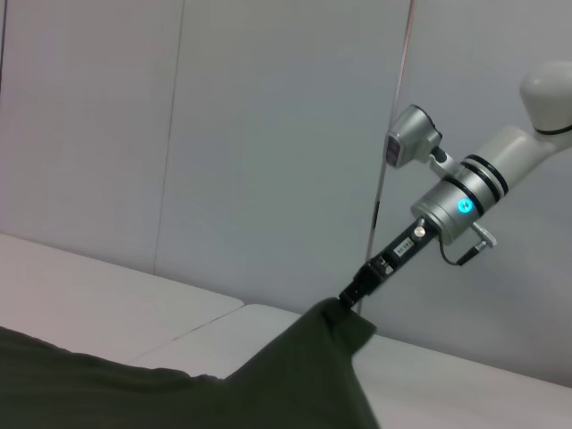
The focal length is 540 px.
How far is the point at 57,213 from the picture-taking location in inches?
38.43

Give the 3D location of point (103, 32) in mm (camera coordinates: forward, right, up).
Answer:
(904, -290, 304)

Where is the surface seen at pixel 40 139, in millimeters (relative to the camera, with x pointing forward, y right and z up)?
(975, -424, 138)

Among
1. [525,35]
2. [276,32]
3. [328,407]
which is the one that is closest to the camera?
[328,407]

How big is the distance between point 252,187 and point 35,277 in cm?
34.6

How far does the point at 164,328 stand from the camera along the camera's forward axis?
67.8 cm

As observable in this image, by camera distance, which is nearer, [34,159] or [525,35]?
[525,35]

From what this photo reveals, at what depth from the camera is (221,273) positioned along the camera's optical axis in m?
0.858

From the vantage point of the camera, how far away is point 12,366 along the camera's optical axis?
52.1 centimetres

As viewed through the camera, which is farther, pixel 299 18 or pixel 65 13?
pixel 65 13

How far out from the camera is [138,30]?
878mm

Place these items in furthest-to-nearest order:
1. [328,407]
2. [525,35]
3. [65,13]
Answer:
[65,13] > [525,35] > [328,407]

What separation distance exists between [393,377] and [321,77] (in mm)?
411

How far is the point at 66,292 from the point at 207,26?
0.441 meters

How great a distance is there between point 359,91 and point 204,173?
273mm

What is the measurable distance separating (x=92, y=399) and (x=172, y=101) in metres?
0.516

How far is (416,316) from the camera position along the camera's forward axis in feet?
2.443

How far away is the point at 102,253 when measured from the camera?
94.5 centimetres

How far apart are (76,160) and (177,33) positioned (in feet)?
0.941

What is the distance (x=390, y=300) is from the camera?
75.6 centimetres

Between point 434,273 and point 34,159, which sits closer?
point 434,273

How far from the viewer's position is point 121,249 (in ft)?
3.047

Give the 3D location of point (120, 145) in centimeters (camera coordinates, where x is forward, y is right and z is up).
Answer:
(91.2, -26.6, 12.0)
